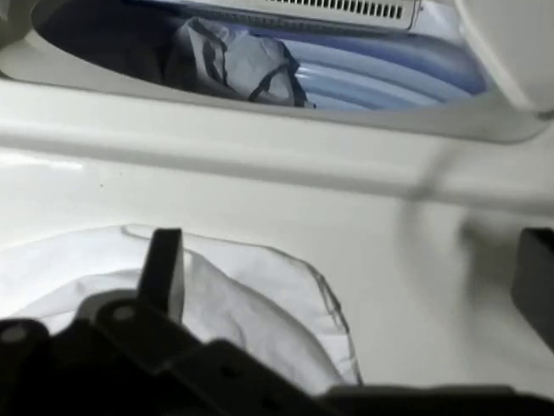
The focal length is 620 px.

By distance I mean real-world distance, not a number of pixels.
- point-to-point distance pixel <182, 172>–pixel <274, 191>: 6.4 cm
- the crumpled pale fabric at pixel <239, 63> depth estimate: 92.8 cm
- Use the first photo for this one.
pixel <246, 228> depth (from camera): 43.2 cm
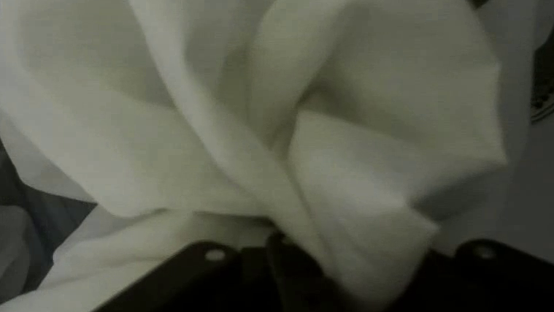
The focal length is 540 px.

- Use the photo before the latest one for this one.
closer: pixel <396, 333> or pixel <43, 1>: pixel <396, 333>
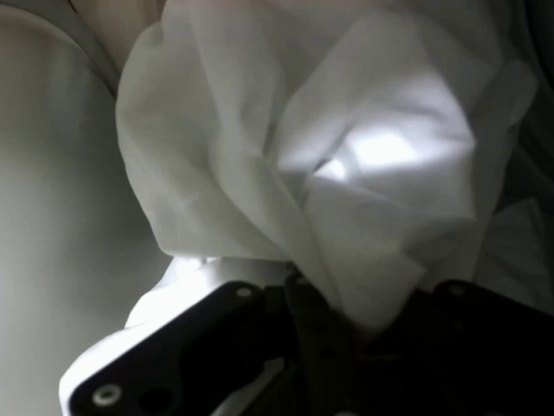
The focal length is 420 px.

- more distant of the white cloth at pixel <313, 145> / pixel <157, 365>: the white cloth at pixel <313, 145>
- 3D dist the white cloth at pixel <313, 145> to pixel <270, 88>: 2.5 cm
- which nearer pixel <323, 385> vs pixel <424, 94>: pixel <323, 385>
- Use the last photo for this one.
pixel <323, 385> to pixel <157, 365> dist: 3.7 cm
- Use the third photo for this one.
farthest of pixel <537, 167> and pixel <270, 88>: pixel <537, 167>
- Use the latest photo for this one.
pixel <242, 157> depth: 13.8 cm
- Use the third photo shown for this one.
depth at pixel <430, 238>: 13.0 cm
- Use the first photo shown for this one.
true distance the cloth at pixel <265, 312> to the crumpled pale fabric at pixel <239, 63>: 57.9 cm
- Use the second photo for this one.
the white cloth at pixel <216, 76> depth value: 12.4 cm
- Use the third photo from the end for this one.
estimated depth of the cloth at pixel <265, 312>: 42.7 cm
